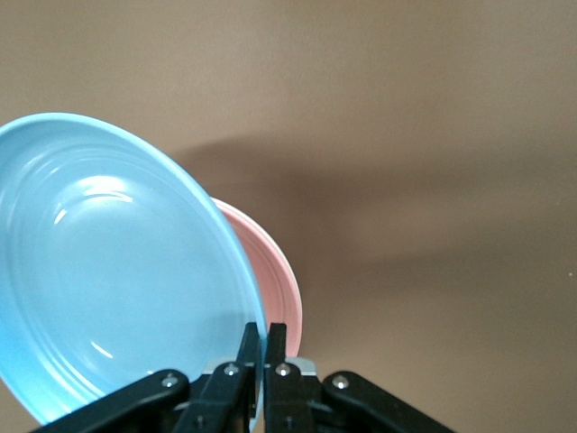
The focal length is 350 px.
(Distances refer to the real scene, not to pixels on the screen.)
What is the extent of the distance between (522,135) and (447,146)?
5.0 centimetres

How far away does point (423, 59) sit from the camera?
23.9cm

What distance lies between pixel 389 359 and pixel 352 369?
0.033 m

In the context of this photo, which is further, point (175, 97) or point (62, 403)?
point (175, 97)

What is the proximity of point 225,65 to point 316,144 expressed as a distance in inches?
3.56

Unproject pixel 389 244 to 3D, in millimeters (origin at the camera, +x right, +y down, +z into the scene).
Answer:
(78, 21, 276)

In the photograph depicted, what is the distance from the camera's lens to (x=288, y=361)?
0.125 metres

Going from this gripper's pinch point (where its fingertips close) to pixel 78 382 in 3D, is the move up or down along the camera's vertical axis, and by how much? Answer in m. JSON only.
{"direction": "down", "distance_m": 0.029}

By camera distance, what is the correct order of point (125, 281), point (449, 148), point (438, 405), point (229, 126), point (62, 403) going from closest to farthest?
point (125, 281) < point (62, 403) < point (449, 148) < point (229, 126) < point (438, 405)

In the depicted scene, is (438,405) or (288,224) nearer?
(288,224)

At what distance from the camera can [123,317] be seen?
173mm

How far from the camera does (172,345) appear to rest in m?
0.174

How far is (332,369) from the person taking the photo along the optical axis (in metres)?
0.313

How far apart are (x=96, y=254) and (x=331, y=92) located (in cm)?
18.6

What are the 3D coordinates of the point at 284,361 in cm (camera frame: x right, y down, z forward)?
(-0.2, 5.1, 12.4)

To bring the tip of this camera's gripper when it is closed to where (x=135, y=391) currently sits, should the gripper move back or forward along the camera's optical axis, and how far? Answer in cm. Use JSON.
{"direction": "back", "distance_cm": 5.9}

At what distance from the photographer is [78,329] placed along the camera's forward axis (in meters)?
0.179

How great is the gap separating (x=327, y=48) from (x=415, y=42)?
0.060 m

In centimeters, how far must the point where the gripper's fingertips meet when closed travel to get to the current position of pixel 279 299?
11.7

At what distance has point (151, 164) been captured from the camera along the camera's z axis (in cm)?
14.6

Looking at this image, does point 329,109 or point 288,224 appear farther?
point 288,224

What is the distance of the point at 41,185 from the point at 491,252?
0.291m

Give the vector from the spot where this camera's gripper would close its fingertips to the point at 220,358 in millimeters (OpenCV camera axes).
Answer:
(-23, 9, 6)

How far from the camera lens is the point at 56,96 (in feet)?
0.941

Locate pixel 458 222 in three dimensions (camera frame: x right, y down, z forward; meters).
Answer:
(0.127, 0.003, 0.263)

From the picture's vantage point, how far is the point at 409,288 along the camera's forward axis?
0.283 m

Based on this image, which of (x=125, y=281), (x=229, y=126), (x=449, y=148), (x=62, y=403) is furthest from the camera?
(x=229, y=126)
